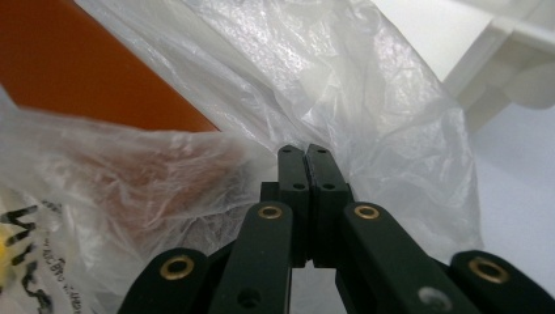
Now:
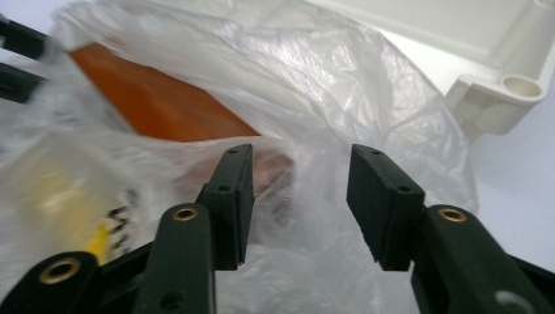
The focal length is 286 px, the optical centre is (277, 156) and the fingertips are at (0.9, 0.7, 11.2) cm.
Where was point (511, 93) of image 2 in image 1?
out of view
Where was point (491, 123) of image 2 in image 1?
[529, 92]
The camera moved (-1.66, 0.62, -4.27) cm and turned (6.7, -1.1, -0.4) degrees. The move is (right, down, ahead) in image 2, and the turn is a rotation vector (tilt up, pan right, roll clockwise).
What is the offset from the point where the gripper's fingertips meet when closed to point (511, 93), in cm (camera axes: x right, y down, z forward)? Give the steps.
Match in image 1: out of view, so can't triangulate
Depth by eye ≈ 13.1 cm
Right of the camera ≈ 10.9 cm
Down from the camera ≈ -2.9 cm
From the fingertips = (right, down, depth) - fingertips = (10.9, -2.9, 13.1) - (0.9, 0.7, 11.2) = (10.0, -3.6, 1.9) cm
Would the fingertips close on that exact spot? no
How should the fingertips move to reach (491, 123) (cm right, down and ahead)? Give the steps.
Match in image 1: (529, 92)
Lens distortion: small
With the camera's turn undone = (529, 92) rotated by (-6.7, 1.1, 0.4) degrees = (534, 127)
Disparity in x = 534 - 491 = 43 px
Pixels from centre = 534 - 277 = 257 px
Depth = (focal length × move right - pixels from centre × move ahead) / disparity = (286 × (-1.66) - 257 × (-4.27)) / 43 = (-474.76 - (-1097.39)) / 43 = 622.63 / 43 = 14.5 cm
Right of the camera ≈ 11.0 cm
Down from the camera ≈ -1.7 cm
From the fingertips = (right, down, depth) - fingertips = (11.0, -1.7, 14.5) - (0.9, 0.7, 11.2) = (10.1, -2.4, 3.3) cm
Would the fingertips close on that exact spot? no
